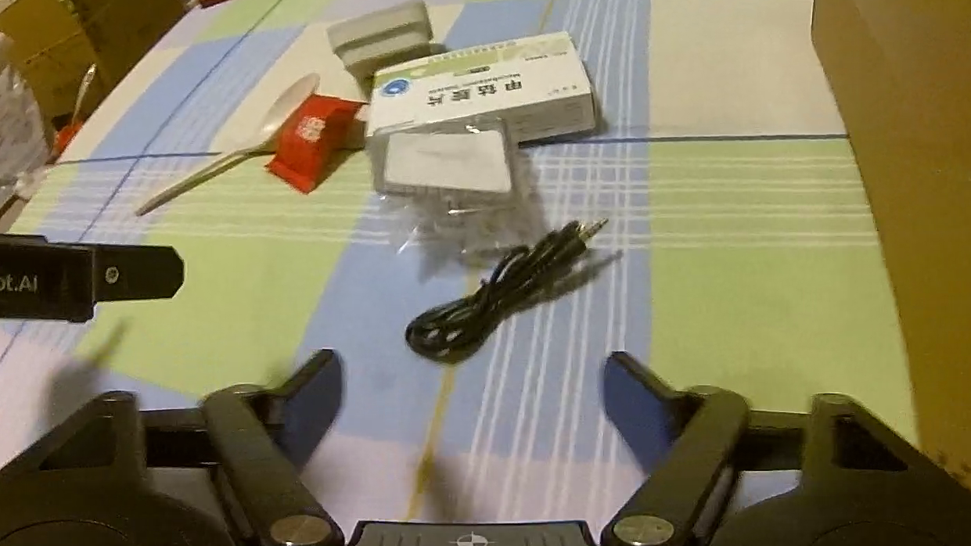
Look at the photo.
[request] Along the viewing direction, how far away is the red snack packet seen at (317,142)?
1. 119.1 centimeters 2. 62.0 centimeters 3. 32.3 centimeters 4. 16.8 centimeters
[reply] 3
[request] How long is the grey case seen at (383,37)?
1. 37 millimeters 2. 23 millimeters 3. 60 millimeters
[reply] 3
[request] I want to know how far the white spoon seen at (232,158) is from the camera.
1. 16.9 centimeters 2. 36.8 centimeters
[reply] 2
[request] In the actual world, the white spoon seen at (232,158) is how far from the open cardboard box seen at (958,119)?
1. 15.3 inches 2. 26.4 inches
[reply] 1
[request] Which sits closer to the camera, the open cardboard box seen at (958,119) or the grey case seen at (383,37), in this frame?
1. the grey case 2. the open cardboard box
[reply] 2
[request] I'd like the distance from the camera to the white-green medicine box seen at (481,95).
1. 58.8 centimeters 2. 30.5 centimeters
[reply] 2
